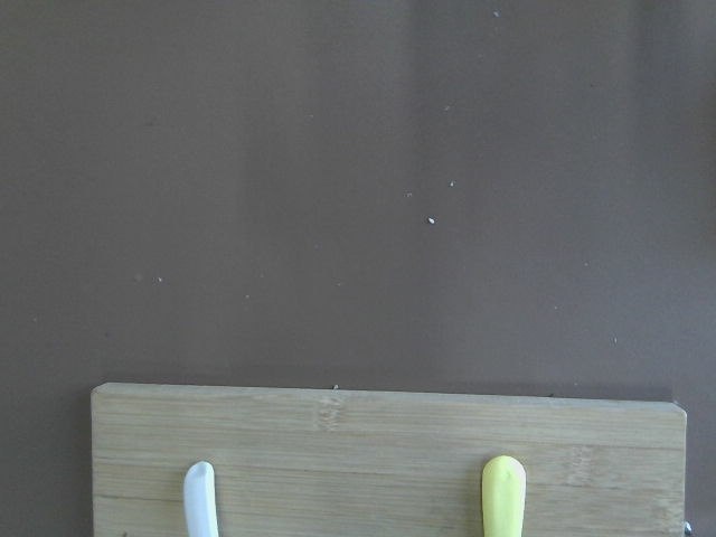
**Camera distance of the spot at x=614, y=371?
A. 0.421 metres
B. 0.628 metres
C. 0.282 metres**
C

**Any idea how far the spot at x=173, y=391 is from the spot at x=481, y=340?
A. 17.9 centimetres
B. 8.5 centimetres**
A

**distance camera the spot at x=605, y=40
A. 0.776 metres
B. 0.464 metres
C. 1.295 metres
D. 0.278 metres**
D

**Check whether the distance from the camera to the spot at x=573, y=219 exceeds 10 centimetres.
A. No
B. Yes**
B

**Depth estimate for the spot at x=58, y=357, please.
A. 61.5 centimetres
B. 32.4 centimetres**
B

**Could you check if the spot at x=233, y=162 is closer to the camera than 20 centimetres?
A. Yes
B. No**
B

